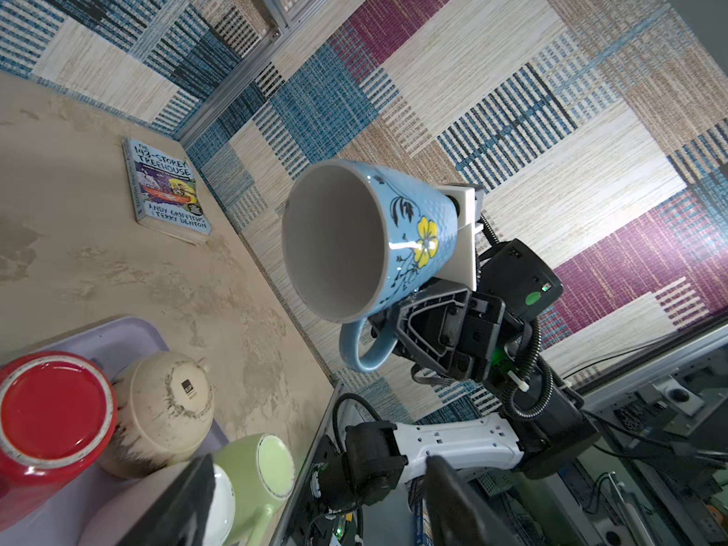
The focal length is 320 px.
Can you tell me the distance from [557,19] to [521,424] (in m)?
0.71

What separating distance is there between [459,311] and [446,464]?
181 millimetres

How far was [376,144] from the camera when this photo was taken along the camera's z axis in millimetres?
743

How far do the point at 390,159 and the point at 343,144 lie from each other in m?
0.12

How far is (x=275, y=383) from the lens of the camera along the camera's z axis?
0.56m

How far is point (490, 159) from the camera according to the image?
0.72 meters

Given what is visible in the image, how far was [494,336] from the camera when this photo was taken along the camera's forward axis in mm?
269

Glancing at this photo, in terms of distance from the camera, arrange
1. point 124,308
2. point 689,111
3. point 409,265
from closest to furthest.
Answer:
point 409,265
point 124,308
point 689,111

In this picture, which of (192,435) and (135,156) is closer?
(192,435)

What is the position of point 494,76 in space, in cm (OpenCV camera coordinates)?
(26.7, -38.8, 69.4)

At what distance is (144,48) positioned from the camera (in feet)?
1.76

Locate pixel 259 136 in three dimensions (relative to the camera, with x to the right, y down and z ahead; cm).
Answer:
(-27.3, -33.1, 77.4)

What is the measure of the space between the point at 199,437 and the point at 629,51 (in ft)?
3.04

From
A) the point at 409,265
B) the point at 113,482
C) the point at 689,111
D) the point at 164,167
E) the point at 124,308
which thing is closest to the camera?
the point at 409,265

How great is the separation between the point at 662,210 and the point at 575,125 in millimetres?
225

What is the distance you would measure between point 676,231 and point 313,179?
824 mm

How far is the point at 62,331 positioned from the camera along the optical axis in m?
0.29

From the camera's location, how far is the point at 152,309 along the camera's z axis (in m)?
0.40

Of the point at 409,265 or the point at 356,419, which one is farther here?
the point at 356,419

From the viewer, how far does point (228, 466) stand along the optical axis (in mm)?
304

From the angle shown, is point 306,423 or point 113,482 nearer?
point 113,482

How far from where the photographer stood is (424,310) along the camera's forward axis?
0.24 metres

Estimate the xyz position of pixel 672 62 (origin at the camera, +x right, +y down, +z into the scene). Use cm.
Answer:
(56.2, -36.5, 66.0)
